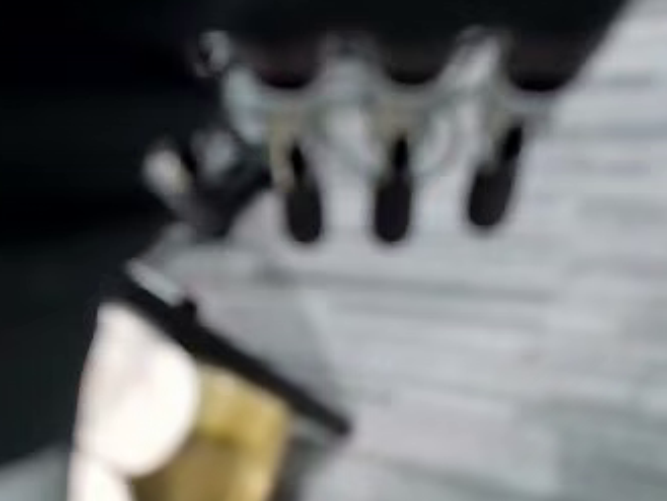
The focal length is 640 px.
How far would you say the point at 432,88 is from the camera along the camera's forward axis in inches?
5.58

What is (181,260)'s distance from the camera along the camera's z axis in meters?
1.017

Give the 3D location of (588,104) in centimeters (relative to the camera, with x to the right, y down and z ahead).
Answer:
(32.7, -18.3, 84.5)

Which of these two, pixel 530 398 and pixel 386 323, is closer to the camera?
pixel 530 398

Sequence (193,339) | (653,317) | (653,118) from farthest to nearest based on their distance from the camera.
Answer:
(653,118) > (653,317) > (193,339)

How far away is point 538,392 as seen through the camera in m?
0.669

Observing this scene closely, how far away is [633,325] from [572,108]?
31.8 cm

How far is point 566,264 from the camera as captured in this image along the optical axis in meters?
0.738

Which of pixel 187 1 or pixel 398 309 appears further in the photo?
pixel 398 309

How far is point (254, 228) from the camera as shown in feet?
3.239

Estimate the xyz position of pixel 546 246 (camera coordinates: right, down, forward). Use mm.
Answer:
(254, -4, 761)

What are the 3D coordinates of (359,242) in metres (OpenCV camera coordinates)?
(0.037, -0.010, 0.885)

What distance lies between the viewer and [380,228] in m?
0.206

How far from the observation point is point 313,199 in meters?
0.189

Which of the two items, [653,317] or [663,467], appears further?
[653,317]

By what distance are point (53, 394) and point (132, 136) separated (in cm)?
4.7

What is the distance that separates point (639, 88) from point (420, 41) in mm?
828

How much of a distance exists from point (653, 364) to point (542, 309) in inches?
5.21

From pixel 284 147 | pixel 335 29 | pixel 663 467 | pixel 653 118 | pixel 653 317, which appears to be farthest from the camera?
pixel 653 118

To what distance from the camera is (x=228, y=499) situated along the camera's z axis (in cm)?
62.4

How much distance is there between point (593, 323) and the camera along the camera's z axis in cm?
68.7

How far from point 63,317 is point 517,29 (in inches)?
3.13

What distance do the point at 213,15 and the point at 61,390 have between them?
6.2cm
